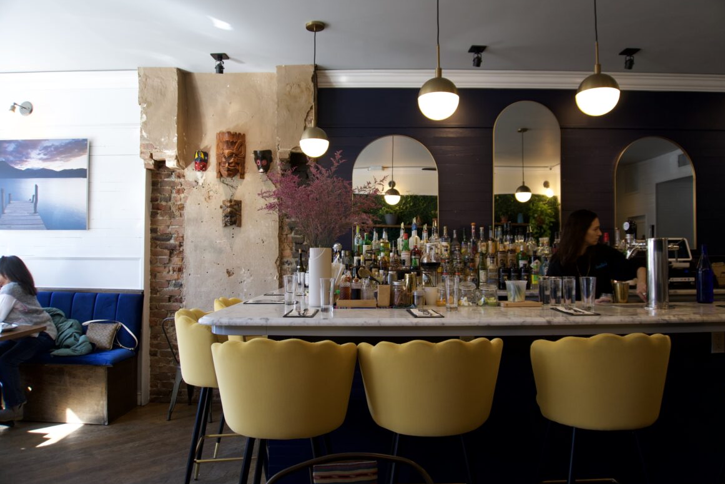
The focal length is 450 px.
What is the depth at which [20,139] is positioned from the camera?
4840mm

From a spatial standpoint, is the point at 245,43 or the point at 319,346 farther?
the point at 245,43

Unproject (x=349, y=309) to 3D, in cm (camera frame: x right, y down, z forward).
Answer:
(-7, 37, 249)

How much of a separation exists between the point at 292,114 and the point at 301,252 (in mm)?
1387

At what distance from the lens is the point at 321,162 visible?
477 centimetres

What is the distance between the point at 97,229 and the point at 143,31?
2066mm

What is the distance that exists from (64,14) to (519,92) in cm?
425

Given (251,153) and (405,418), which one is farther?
(251,153)

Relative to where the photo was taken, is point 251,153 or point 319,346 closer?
point 319,346

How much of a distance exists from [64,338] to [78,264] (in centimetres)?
91

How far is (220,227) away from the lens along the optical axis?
4660 millimetres

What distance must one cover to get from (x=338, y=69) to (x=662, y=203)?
3724 mm

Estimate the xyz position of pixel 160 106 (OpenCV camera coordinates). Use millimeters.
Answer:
(-2033, -1363, 4574)

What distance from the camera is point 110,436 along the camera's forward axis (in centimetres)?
367

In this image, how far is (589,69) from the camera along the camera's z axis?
4.69 m

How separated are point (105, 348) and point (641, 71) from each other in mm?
6010

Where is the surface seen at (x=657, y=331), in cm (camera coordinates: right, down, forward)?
(142, 43, 217)

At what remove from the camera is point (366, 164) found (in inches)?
189

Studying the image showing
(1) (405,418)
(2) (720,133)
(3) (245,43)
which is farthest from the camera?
(2) (720,133)

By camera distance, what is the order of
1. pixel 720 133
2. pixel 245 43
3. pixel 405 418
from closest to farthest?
pixel 405 418 < pixel 245 43 < pixel 720 133

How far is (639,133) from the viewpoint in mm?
4842

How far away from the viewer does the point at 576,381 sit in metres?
1.82

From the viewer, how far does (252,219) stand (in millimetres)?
4639
